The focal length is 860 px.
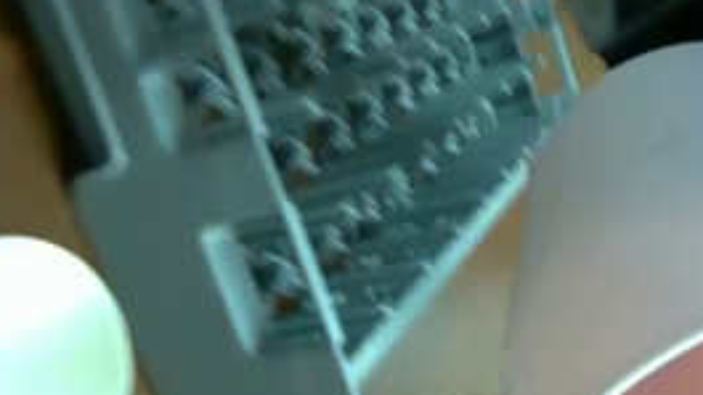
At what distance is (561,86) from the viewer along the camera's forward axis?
801 millimetres

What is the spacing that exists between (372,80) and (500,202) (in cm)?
15.0

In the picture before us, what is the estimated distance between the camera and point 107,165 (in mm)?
382

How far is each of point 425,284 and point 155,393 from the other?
7.79 inches

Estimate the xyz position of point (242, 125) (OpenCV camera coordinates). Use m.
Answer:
(-0.042, -0.029, 0.355)

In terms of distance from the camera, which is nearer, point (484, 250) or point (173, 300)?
point (173, 300)

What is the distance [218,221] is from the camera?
1.217 feet

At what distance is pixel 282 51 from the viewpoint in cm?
53.5

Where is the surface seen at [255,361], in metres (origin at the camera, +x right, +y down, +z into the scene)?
(-0.039, 0.070, 0.387)

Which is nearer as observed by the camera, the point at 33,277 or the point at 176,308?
the point at 33,277

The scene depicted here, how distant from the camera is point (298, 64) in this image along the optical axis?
542mm

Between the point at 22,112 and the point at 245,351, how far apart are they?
139 mm

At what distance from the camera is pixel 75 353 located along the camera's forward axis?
0.910ft

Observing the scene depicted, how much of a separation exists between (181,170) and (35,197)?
6.4cm

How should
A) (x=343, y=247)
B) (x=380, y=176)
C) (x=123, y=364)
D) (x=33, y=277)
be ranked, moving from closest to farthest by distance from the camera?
(x=33, y=277)
(x=123, y=364)
(x=343, y=247)
(x=380, y=176)

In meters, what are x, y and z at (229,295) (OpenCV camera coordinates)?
(-0.050, 0.041, 0.383)

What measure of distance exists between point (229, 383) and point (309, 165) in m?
0.169

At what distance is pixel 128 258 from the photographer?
0.395 meters

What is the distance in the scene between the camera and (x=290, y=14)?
0.545m

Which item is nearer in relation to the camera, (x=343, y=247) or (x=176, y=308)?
(x=176, y=308)

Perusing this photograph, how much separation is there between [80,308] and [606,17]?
181 millimetres

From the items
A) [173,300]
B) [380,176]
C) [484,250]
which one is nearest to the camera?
[173,300]

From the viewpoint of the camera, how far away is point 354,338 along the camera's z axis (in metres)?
0.491
